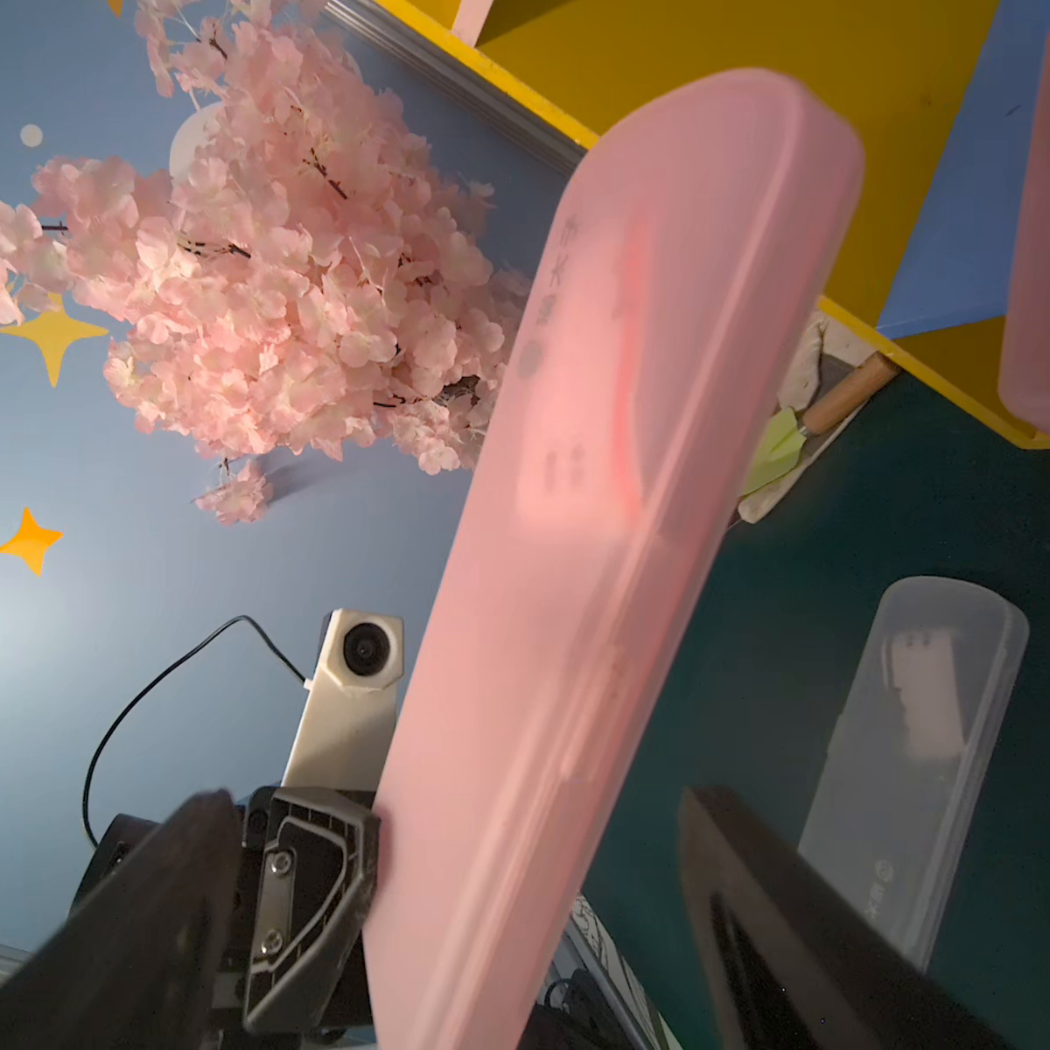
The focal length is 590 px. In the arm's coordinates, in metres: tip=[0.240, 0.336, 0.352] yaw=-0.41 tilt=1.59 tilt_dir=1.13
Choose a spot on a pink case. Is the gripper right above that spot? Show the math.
Pink case: pixel (708, 202)
Going straight down, the gripper lands: right of the picture
Error right in the picture ~ 0.096 m (measured parallel to the ground, though from here the point appears left of the landing spot)
Error up in the picture ~ 0.050 m
Picture right, in the arm's axes = (cos(yaw), sin(yaw)) = (cos(-0.41), sin(-0.41)) = (0.917, -0.399)
Picture up, in the arm's axes = (-sin(yaw), cos(yaw)) = (0.399, 0.917)
Move = error right * picture right + error up * picture up = 0.096 * (0.917, -0.399) + 0.050 * (0.399, 0.917) = (0.108, 0.008) m
Goal = tip + move = (0.240, 0.336) + (0.108, 0.008) = (0.348, 0.344) m
Distance to move = sqrt(0.108**2 + 0.008**2) = 0.108 m
Lined up (within 0.02 m)? 0.108 >= 0.02, so no
